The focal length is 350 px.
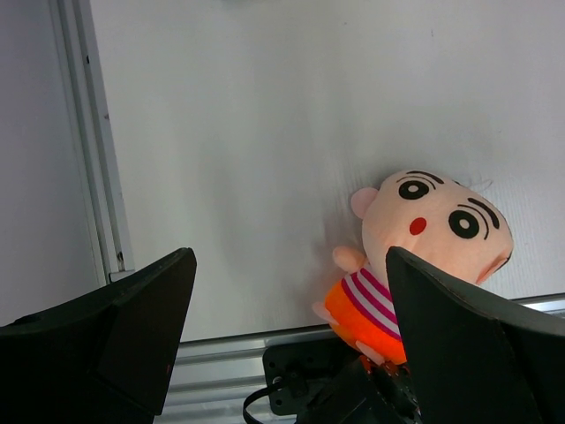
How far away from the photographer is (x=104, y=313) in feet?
0.26

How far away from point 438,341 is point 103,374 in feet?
0.28

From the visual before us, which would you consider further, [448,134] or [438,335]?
[448,134]

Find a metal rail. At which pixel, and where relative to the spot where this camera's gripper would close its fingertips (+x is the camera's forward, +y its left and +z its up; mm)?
[222,349], offset (223, 71, -129)

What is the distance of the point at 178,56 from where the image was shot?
1.200 feet

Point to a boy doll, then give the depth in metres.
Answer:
[433, 222], 0.258 metres

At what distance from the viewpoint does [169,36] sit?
0.37m

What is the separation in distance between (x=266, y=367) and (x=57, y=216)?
0.925 feet

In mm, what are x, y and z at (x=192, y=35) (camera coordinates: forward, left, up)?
(363, 100, 188)

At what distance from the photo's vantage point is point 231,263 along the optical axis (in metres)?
0.37

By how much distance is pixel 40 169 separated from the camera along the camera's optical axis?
1.199 feet

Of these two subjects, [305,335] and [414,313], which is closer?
[414,313]

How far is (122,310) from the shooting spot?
0.09 metres

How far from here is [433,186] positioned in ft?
0.89

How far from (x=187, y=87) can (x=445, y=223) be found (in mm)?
287

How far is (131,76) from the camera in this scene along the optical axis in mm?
373

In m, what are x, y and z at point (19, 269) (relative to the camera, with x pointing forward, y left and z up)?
(0.325, 0.255, -0.055)

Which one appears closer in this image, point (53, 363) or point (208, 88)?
point (53, 363)

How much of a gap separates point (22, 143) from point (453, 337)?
0.42 meters
